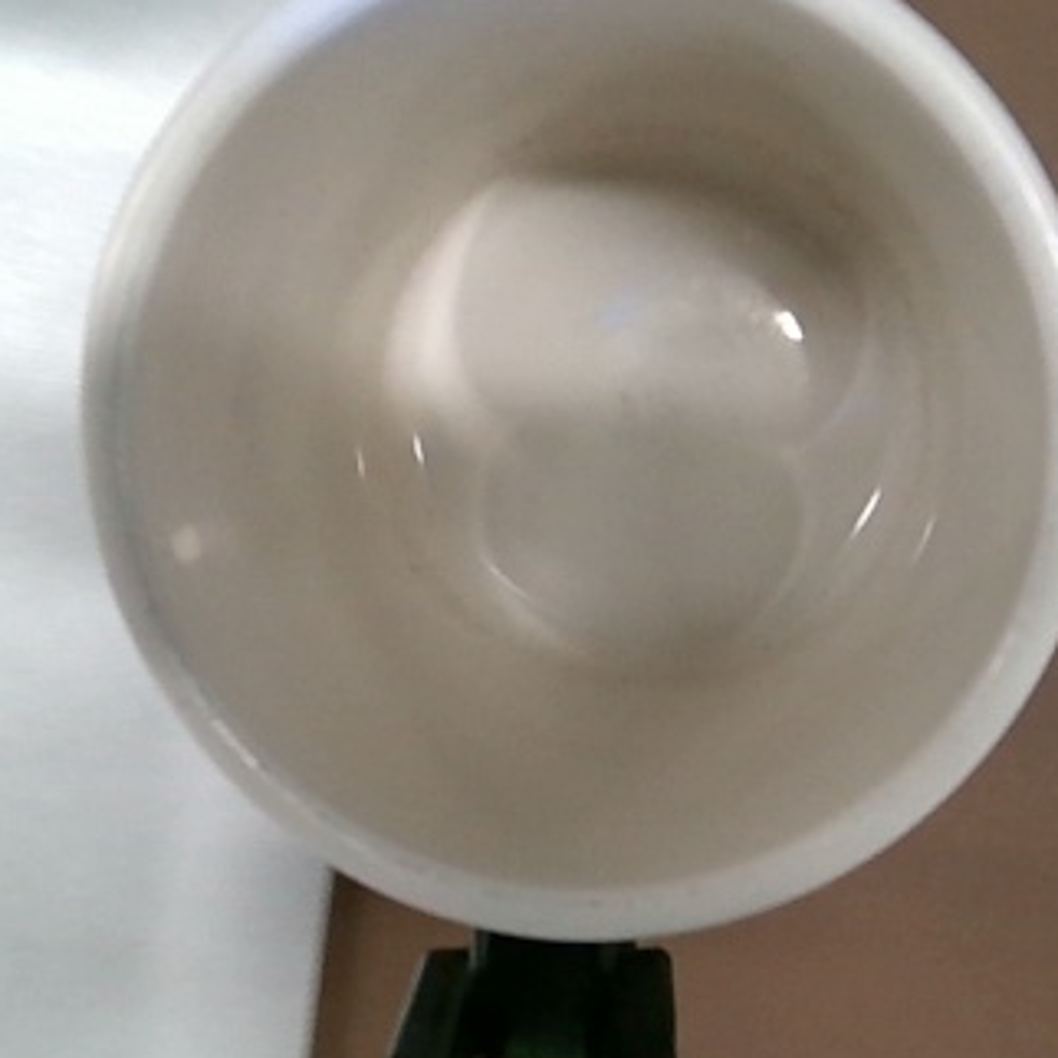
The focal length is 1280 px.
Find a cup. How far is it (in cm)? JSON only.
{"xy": [596, 366], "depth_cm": 18.2}
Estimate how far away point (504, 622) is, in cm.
18.6
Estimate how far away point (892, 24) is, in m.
0.114
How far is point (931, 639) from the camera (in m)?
0.143
